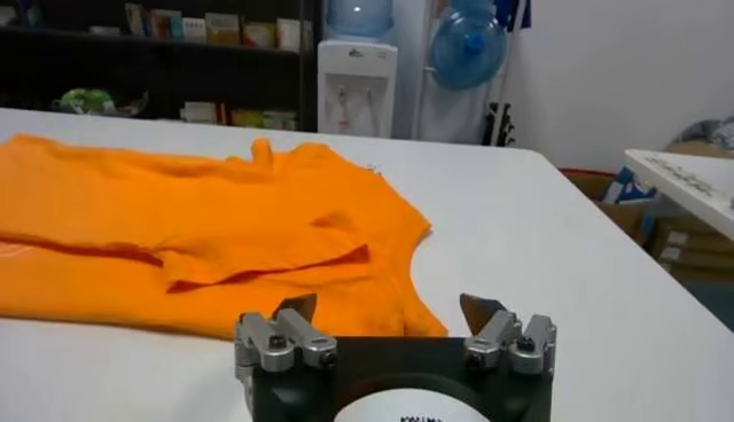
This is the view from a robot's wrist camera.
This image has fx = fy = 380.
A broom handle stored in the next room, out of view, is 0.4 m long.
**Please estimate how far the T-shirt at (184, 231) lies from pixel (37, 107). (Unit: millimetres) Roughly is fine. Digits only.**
2055

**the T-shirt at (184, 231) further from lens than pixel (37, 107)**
No.

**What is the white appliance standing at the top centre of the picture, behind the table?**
It is a water dispenser.

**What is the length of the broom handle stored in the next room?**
0.4 m

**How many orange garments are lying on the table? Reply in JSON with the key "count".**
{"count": 1}

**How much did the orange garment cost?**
The photo can't tell us what the orange garment cost.

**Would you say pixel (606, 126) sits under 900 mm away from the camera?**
No.

